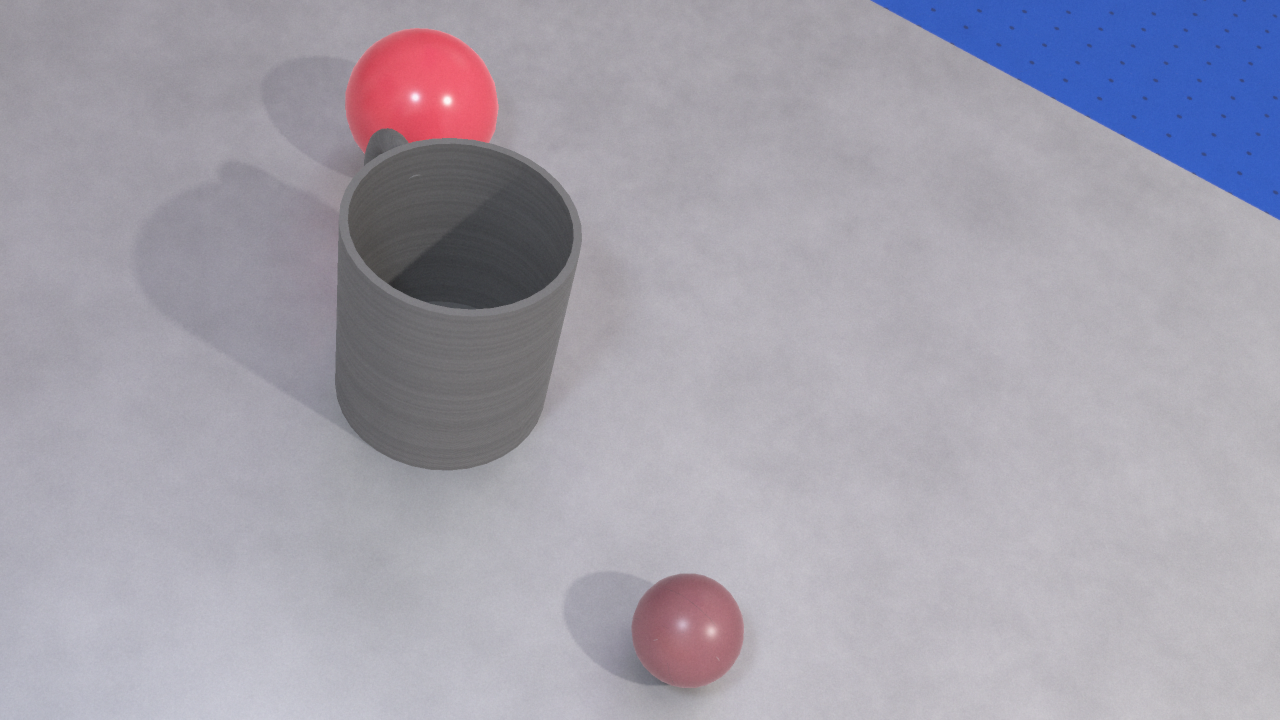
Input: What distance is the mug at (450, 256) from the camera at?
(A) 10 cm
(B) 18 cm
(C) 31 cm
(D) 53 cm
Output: (D)
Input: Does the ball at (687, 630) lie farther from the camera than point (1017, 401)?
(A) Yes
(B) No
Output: (B)
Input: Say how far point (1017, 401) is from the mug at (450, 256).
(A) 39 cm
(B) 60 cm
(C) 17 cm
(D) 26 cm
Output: (D)
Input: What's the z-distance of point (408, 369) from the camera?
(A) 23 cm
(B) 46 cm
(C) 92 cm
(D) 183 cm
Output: (B)
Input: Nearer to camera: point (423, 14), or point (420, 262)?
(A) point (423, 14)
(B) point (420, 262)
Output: (B)
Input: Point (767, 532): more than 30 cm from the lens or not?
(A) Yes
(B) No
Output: (A)
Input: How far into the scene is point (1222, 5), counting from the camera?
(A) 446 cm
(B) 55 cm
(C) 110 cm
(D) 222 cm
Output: (D)
